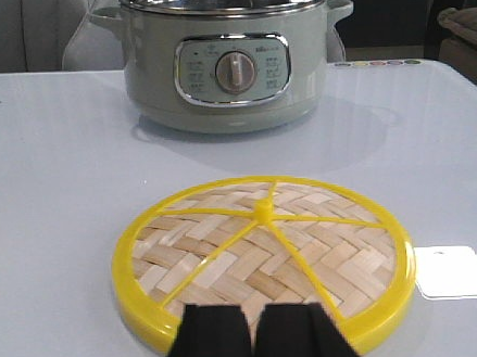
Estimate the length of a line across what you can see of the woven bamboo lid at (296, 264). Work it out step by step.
True size ≈ 21.0 cm
Edges: (113, 263), (413, 265)
Apparent size = √((413 - 113)² + (265 - 263)²) = 300 px
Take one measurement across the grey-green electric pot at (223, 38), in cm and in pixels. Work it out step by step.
True size ≈ 24.2 cm
Edges: (117, 7), (323, 84)
Apparent size = √((323 - 117)² + (84 - 7)²) = 220 px
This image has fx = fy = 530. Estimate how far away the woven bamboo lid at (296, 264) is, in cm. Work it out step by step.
Distance = focal length · true size / apparent size = 530 · 21.0 / 300 = 37.1 cm
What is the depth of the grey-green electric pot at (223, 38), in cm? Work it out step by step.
Distance = focal length · true size / apparent size = 530 · 24.2 / 220 = 58.3 cm
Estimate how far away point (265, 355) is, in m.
0.096
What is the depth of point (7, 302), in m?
0.377
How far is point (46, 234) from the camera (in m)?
0.450
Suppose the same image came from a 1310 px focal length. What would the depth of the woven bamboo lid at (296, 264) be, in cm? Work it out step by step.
Distance = focal length · true size / apparent size = 1310 · 21.0 / 300 = 91.7 cm
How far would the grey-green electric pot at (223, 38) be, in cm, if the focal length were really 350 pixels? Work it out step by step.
Distance = focal length · true size / apparent size = 350 · 24.2 / 220 = 38.5 cm
